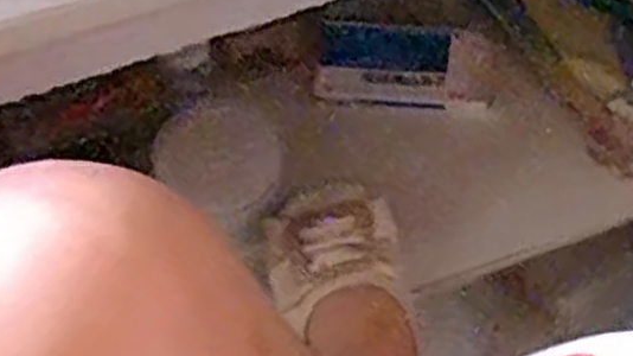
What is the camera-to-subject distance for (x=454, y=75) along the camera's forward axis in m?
0.801

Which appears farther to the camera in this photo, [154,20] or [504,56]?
[504,56]

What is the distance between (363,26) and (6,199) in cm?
50.7

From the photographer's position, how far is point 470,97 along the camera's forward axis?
0.805 m

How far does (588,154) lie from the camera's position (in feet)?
2.603

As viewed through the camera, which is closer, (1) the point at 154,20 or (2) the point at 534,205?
(1) the point at 154,20

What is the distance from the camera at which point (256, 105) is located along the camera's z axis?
76.7cm

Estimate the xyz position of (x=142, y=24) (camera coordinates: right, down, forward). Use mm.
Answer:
(-65, -58, 377)

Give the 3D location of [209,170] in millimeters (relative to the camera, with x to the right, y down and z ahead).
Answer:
(-84, -5, 765)

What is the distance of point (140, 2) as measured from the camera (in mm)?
364

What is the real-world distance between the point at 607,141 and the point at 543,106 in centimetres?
6.5

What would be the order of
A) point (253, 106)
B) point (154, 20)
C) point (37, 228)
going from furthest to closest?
point (253, 106), point (154, 20), point (37, 228)

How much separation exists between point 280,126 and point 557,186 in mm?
246

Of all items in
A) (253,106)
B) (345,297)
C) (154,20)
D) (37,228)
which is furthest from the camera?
(253,106)

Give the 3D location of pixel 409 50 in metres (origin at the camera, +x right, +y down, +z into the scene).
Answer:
(0.079, -0.107, 0.792)

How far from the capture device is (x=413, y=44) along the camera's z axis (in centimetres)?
79.0

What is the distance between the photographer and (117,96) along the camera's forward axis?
2.335 ft

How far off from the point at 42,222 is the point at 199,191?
47.5 centimetres

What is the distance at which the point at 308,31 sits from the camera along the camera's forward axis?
0.763m

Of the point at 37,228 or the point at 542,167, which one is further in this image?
the point at 542,167

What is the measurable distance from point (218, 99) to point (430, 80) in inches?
7.14

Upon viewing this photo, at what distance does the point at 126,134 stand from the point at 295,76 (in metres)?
0.141

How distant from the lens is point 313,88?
0.781 m
